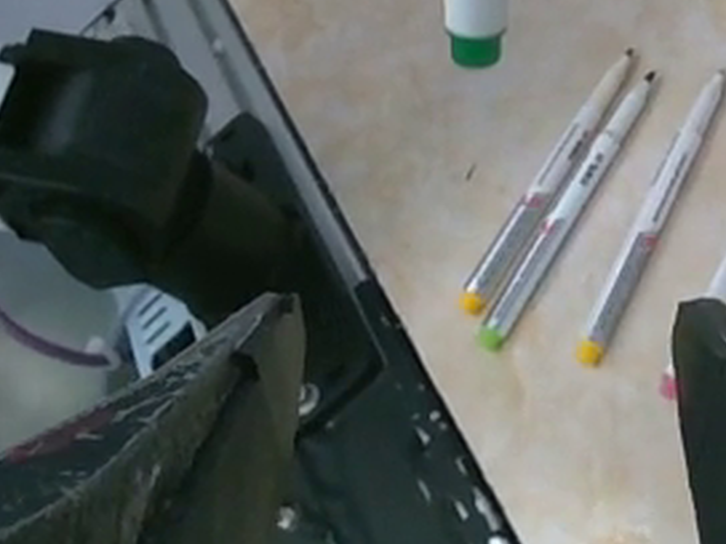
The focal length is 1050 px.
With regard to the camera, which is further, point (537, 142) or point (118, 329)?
point (118, 329)

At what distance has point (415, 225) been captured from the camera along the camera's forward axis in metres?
0.48

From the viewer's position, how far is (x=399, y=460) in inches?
16.83

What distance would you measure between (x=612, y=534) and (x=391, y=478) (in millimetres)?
100

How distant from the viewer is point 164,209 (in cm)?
42.5

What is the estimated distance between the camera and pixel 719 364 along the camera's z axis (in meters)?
0.11

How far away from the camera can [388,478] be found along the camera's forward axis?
0.43 metres

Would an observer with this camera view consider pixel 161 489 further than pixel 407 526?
No

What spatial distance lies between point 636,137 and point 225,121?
0.884 ft

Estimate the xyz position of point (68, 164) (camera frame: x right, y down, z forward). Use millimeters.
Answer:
(-108, -41, 405)

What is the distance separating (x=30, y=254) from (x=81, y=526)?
61.6 cm

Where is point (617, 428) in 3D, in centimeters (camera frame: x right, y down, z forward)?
(9.1, 5.6, 37.2)

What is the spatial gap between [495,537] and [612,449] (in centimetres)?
5.4

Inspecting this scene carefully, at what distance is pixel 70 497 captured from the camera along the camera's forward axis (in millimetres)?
83

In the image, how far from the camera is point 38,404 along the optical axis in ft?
1.96

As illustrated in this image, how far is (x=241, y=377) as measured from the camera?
12.1 cm

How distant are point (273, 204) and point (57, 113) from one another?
0.13 meters

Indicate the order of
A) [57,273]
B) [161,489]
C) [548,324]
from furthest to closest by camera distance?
[57,273]
[548,324]
[161,489]

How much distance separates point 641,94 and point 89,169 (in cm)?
21.9

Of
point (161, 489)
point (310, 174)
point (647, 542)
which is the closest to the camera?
point (161, 489)

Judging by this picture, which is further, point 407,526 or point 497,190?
point 497,190

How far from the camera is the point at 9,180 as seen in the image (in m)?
0.40

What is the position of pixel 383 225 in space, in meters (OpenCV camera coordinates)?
(0.010, -0.022, 0.491)
